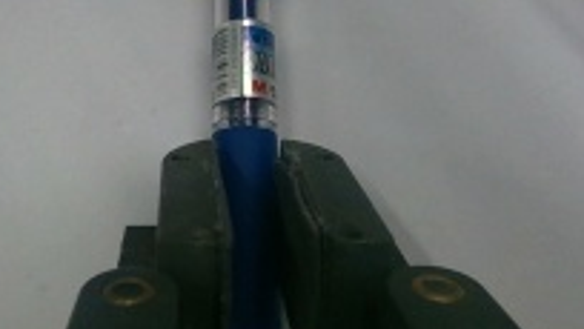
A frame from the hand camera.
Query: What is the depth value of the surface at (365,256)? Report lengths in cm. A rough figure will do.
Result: 8
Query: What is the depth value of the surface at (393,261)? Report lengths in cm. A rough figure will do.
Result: 8
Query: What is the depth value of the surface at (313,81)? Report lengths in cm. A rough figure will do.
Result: 12
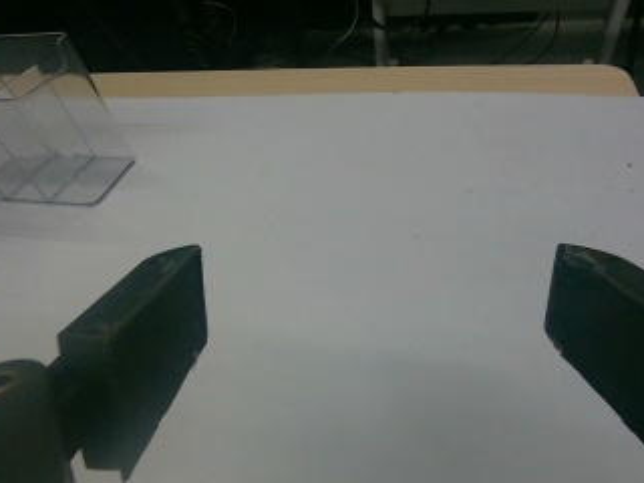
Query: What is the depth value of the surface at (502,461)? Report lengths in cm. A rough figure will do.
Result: 16
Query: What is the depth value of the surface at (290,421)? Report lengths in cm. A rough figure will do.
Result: 19
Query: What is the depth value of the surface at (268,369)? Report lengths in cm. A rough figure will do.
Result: 21
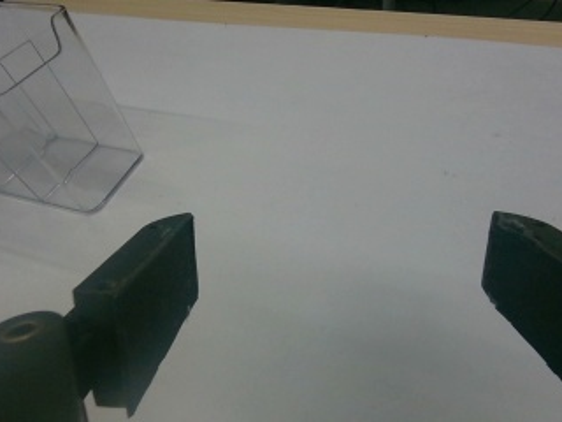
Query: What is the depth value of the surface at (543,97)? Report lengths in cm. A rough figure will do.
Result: 26
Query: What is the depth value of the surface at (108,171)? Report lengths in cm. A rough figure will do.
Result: 25
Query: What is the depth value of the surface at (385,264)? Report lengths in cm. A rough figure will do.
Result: 19
